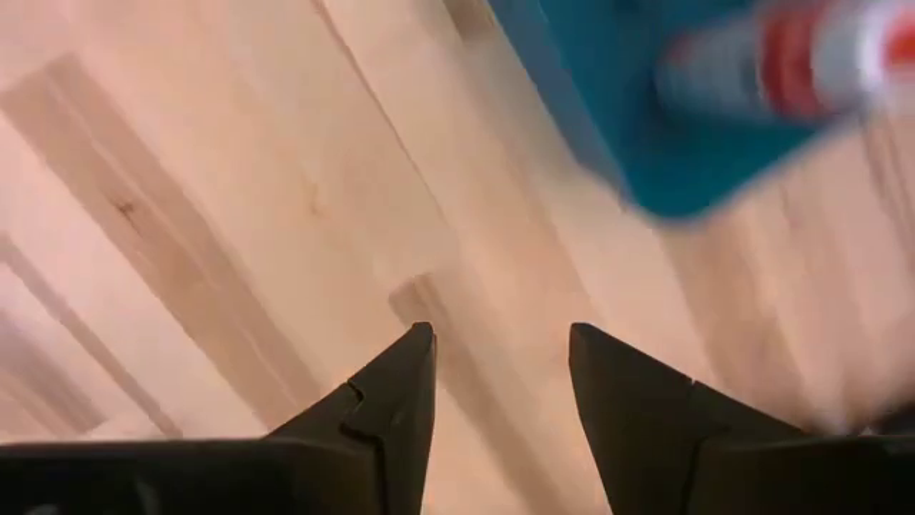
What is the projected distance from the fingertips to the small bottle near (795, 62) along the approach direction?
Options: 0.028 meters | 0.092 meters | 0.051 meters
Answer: 0.051 meters
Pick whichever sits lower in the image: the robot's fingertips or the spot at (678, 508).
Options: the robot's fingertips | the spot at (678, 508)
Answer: the spot at (678, 508)
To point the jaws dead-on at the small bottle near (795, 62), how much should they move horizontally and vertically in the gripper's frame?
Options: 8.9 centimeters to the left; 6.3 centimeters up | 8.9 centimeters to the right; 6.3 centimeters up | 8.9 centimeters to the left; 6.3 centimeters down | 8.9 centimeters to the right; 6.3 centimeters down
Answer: 8.9 centimeters to the right; 6.3 centimeters up
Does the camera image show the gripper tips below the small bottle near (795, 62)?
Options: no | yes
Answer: yes
